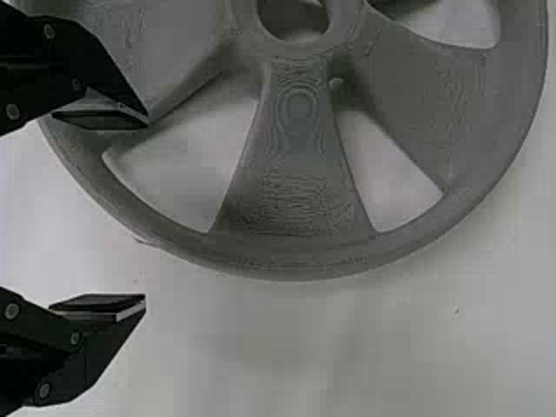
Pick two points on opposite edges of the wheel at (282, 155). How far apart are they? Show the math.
Real size ≈ 12.7 cm
Endpoints: (282, 39), (282, 278)
Apparent size = 278 − 39 = 239 px
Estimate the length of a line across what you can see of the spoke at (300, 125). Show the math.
Real size ≈ 9.5 cm
Endpoints: (292, 236), (305, 64)
Apparent size = √((305 − 292)² + (236 − 64)²) = 172 px
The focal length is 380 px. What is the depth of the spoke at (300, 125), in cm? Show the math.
Distance = focal length × real size / apparent size = 380 × 9.5 / 172 = 21.0 cm
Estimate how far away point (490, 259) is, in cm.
23.8
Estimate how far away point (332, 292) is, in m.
0.23
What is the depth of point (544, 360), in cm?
23.2
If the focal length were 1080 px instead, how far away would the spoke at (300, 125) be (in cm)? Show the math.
Distance = focal length × real size / apparent size = 1080 × 9.5 / 172 = 59.7 cm
